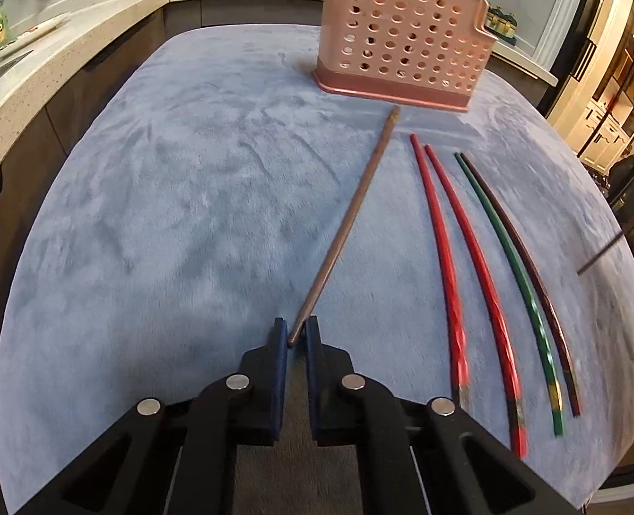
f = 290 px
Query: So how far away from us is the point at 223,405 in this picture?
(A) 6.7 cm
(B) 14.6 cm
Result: A
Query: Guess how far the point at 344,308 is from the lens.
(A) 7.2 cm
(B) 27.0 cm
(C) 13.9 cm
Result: C
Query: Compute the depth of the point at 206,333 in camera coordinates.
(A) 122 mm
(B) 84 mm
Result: A
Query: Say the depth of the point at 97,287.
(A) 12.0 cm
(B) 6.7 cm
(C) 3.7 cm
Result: A
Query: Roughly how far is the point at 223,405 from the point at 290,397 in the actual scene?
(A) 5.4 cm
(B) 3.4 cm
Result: A
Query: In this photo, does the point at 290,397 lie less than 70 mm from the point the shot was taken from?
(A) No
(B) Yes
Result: A
